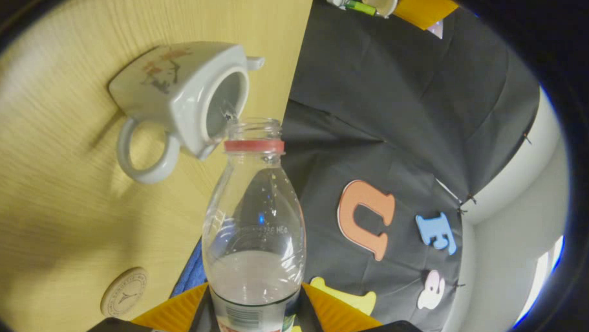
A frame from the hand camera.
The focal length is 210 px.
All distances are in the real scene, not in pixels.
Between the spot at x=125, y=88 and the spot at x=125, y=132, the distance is three centimetres.
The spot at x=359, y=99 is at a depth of ninety-two centimetres.
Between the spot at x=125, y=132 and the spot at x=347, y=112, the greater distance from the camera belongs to the spot at x=347, y=112.
